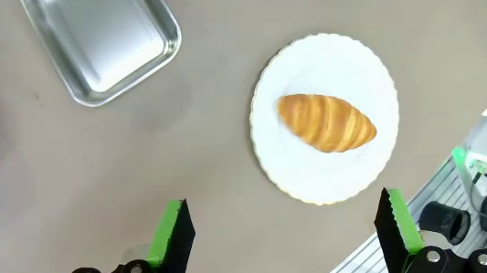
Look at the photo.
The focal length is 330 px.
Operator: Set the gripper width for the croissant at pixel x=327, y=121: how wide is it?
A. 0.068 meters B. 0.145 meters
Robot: A. 0.068 meters
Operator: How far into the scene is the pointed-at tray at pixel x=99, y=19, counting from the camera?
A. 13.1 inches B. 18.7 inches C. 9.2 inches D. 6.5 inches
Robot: A. 13.1 inches
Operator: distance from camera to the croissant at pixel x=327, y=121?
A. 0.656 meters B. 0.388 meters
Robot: B. 0.388 meters
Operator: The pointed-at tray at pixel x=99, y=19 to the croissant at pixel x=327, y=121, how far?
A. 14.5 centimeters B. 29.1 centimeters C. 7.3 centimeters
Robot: B. 29.1 centimeters
